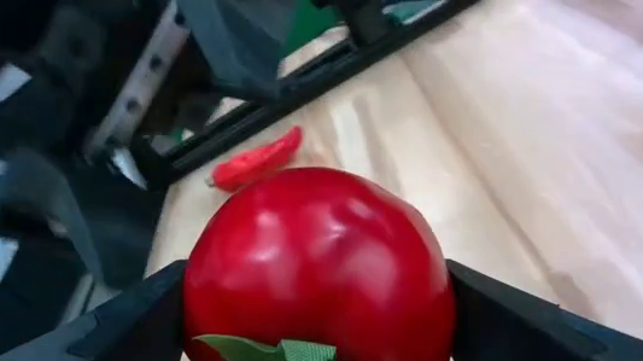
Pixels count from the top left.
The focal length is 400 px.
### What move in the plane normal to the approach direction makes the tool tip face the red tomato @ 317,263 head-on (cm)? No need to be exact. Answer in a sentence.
To point right at the red tomato @ 317,263, I need to shift 0 centimeters left and 2 centimeters up.

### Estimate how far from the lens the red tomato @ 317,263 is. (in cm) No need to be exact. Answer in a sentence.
In this image, the depth of the red tomato @ 317,263 is roughly 8 centimeters.

